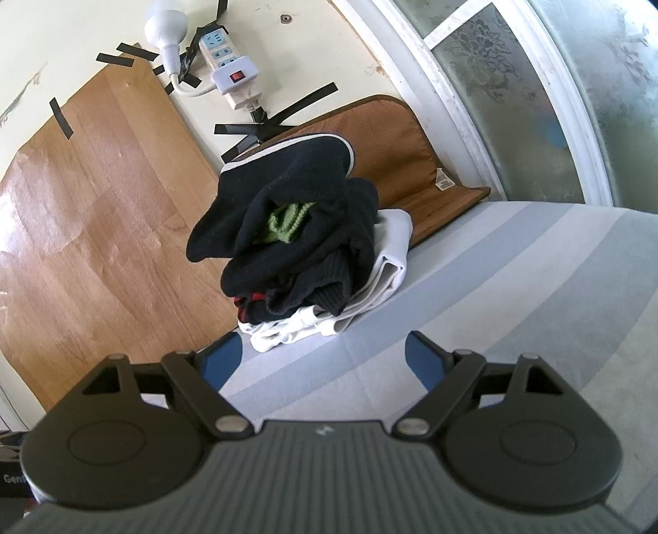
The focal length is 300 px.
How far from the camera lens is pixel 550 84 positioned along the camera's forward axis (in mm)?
236

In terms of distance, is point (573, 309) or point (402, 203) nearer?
point (573, 309)

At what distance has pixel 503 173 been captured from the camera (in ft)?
1.554

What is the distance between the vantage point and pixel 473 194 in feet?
1.279

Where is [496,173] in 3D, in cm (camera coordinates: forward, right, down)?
(49.3, 33.3, -18.8)

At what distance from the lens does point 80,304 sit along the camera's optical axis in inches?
18.07

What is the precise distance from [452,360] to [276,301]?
21.8 centimetres

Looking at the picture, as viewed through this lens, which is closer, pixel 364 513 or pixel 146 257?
pixel 364 513

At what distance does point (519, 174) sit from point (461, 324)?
389mm

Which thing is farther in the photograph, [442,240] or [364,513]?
[442,240]

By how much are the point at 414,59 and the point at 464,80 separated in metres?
0.097

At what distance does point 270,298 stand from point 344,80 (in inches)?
14.93

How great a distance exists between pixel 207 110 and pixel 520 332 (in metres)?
0.504

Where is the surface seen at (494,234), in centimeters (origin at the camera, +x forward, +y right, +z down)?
(28.1, 18.0, -3.8)

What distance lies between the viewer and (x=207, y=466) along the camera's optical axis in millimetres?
43

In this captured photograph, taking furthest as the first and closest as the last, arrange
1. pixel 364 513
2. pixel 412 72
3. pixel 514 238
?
pixel 412 72 → pixel 514 238 → pixel 364 513

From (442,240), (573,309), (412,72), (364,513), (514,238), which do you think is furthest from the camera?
(412,72)

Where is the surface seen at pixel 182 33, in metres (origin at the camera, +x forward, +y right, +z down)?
(0.346, -0.231, -0.393)

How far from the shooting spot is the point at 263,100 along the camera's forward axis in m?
0.425

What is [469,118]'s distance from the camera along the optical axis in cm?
46.1

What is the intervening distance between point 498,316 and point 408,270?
14.6 cm

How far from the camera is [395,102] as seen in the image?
0.437 meters

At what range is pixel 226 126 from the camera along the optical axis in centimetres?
42.6
